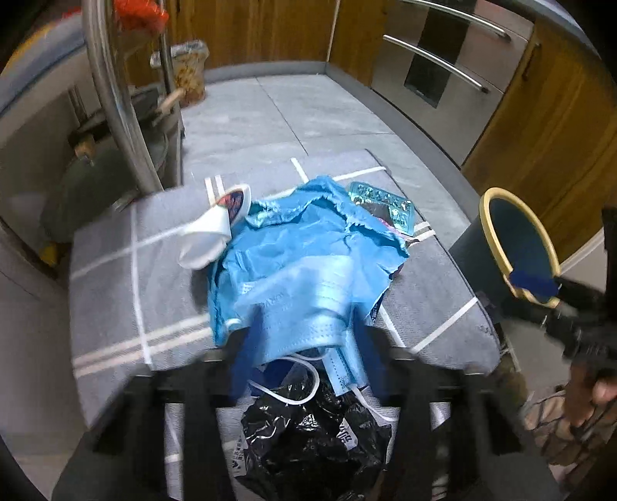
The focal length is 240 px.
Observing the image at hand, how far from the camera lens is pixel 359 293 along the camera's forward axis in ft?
0.51

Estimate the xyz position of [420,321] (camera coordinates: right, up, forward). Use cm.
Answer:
(12.8, -7.6, 23.6)

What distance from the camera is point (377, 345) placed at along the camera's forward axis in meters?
0.08

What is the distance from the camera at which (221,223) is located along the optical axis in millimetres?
173

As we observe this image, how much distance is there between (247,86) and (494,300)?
4.428ft

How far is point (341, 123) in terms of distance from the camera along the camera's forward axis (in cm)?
85.8

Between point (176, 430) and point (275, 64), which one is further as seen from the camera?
point (275, 64)

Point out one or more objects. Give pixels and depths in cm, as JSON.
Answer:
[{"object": "blue face mask", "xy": [305, 308], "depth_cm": 11.3}, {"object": "crumpled blue sheet", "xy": [309, 239], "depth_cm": 17.7}, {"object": "teal foil packet", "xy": [403, 216], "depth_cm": 29.9}, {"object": "black plastic bag", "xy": [309, 436], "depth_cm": 11.0}, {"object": "white paper cup", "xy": [216, 231], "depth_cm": 17.2}]

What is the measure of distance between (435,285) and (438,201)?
557 mm

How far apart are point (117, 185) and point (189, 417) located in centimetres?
39.9

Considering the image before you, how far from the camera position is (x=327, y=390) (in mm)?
133

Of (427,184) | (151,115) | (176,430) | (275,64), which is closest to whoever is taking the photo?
(176,430)

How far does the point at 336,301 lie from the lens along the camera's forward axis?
0.370 feet

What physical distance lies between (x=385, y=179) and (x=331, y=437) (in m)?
0.34

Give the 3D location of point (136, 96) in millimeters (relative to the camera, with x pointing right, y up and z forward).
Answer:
(-495, 457, 443)

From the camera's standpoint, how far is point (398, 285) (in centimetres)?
25.6

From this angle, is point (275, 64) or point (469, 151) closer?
point (469, 151)

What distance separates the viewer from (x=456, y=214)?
673mm
